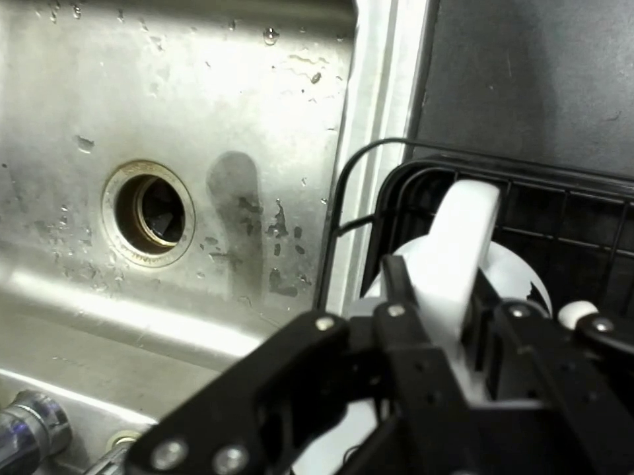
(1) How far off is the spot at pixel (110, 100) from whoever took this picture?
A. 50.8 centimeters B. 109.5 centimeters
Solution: A
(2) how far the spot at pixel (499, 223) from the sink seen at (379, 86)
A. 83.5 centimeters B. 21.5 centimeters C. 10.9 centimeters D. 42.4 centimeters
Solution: C
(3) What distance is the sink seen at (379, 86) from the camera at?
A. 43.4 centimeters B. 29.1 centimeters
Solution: B
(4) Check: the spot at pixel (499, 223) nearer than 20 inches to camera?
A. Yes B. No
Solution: A
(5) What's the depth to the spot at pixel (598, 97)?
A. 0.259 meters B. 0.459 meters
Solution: A
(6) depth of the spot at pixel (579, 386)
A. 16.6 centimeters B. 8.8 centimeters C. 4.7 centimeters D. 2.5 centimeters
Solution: B
